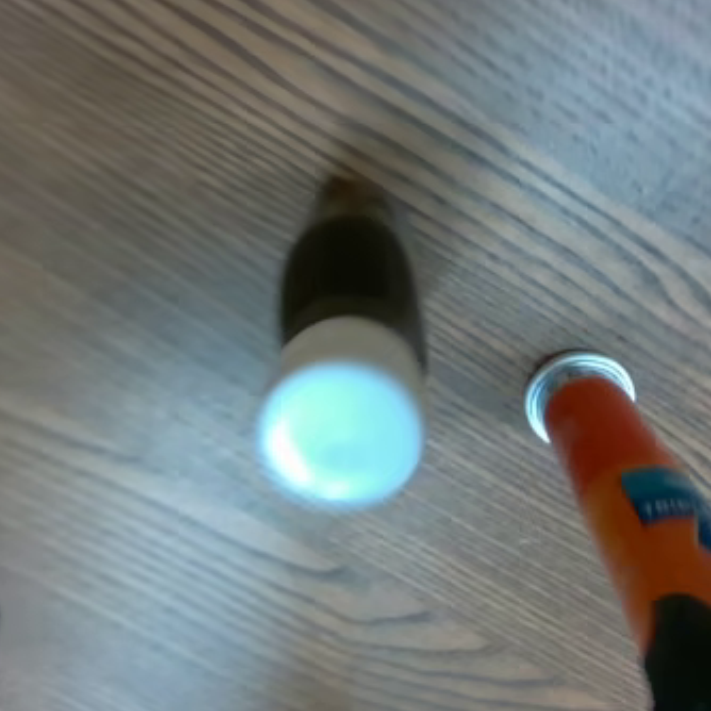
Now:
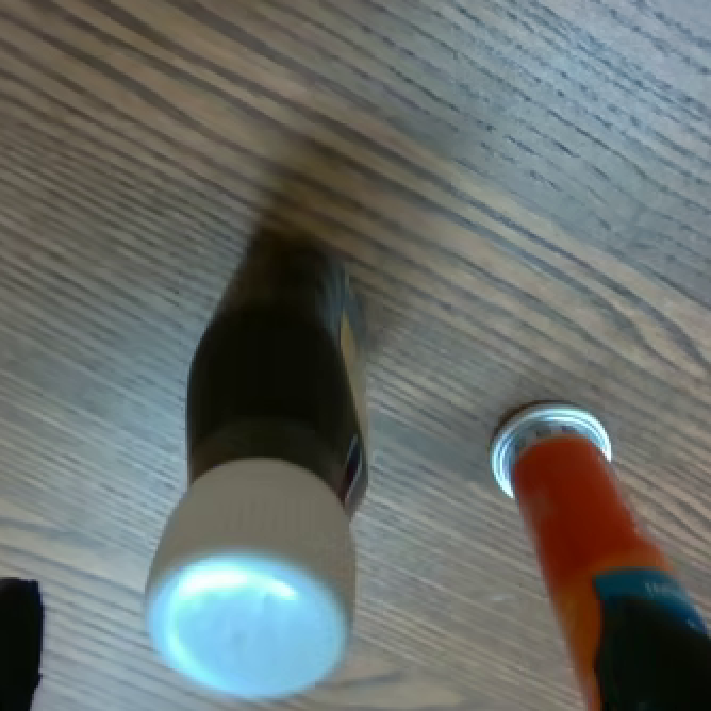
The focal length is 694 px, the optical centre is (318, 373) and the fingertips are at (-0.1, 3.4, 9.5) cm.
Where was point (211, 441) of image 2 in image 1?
[305, 312]
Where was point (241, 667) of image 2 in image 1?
[333, 462]
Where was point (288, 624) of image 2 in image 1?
[373, 425]
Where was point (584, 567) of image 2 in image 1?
[611, 467]
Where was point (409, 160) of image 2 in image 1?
[467, 121]
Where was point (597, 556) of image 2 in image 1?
[622, 461]
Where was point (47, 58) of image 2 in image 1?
[162, 20]
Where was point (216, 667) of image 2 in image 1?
[313, 461]
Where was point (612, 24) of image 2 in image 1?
[651, 9]
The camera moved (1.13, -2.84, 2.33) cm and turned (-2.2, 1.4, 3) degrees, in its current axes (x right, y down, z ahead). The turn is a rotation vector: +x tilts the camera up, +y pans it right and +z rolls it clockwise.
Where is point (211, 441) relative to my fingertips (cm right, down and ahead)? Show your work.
Match in image 1: (305, 312)
Lens distortion: small
Corrected for the turn = (305, 312) rotated by (2.2, -1.4, -3) degrees = (284, 286)
Parallax in y = 286 - 441 = -155 px
Pixels from centre = 286 - 373 = -87 px
Depth = (focal length × move down - pixels from centre × move ahead) / parallax = (694 × (-2.84) - (-87) × 2.33) / (-155) = (-1970.96 - (-202.71)) / (-155) = -1768.25 / (-155) = 11.4 cm
Right of the camera = (x - centre x) × depth / focal length = (211 - 318) × 11.4 / 694 = -1.8 cm
Down from the camera = (y - centre y) × depth / focal length = (441 - 373) × 11.4 / 694 = 1.1 cm
From the fingertips = (right, down, depth) - fingertips = (-1.8, 1.1, 11.4) - (-0.1, 3.4, 9.5) = (-1.7, -2.3, 1.9) cm
Between the fingers? no
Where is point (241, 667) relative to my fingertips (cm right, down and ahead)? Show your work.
Match in image 1: (333, 462)
Lens distortion: small
Corrected for the turn = (333, 462) rotated by (2.2, -1.4, -3) degrees = (320, 435)
Parallax in y = 435 - 667 = -232 px
Pixels from centre = 435 - 373 = 62 px
Depth = (focal length × move down - pixels from centre × move ahead) / parallax = (694 × (-2.84) - 62 × 2.33) / (-232) = (-1970.96 - 144.46) / (-232) = -2115.42 / (-232) = 9.1 cm
Right of the camera = (x - centre x) × depth / focal length = (241 - 318) × 9.1 / 694 = -1.0 cm
Down from the camera = (y - centre y) × depth / focal length = (667 - 373) × 9.1 / 694 = 3.9 cm
From the fingertips = (right, down, depth) - fingertips = (-1.0, 3.9, 9.1) - (-0.1, 3.4, 9.5) = (-0.9, 0.5, -0.4) cm
Between the fingers? yes
